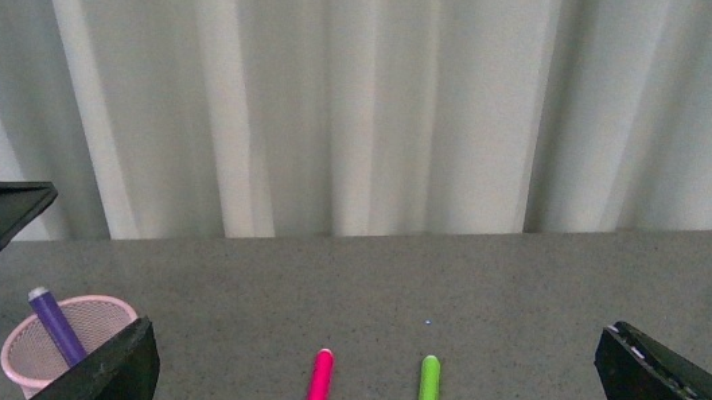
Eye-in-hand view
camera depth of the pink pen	43.5 cm
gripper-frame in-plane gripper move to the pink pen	left: 1.5 cm / down: 27.6 cm
